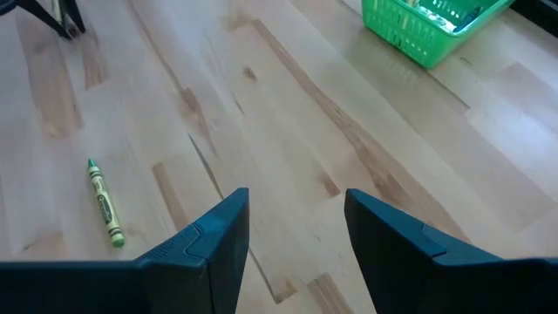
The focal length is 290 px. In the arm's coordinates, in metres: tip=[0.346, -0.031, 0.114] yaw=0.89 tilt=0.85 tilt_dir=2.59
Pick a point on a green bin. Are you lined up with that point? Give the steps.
Green bin: at (405, 24)
Going straight down, the gripper lands at: (314, 252)
Offset right in the picture ≈ 0.094 m
Offset up in the picture ≈ 0.191 m
Picture right, in the arm's axes = (cos(yaw), sin(yaw)) = (cos(0.89), sin(0.89)) = (0.629, 0.777)
Picture up, in the arm's axes = (-sin(yaw), cos(yaw)) = (-0.777, 0.629)
Move = offset right * picture right + offset up * picture up = 0.094 * (0.629, 0.777) + 0.191 * (-0.777, 0.629) = (-0.089, 0.193) m
Target = tip + move = (0.346, -0.031) + (-0.089, 0.193) = (0.257, 0.162) m
Distance to move = sqrt((-0.089)^2 + 0.193^2) = 0.213 m
Lined up (within 0.02 m)? 0.213 >= 0.02, so no
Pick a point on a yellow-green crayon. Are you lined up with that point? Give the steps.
Yellow-green crayon: at (103, 200)
Going straight down, the gripper lands at: (314, 252)
Offset right in the picture ≈ -0.178 m
Offset up in the picture ≈ 0.043 m
Picture right, in the arm's axes = (cos(yaw), sin(yaw)) = (cos(0.89), sin(0.89)) = (0.629, 0.777)
Picture up, in the arm's axes = (-sin(yaw), cos(yaw)) = (-0.777, 0.629)
Move = offset right * picture right + offset up * picture up = -0.178 * (0.629, 0.777) + 0.043 * (-0.777, 0.629) = (-0.145, -0.111) m
Target = tip + move = (0.346, -0.031) + (-0.145, -0.111) = (0.201, -0.142) m
Distance to move = sqrt((-0.145)^2 + (-0.111)^2) = 0.183 m
Lined up (within 0.02 m)? 0.183 >= 0.02, so no
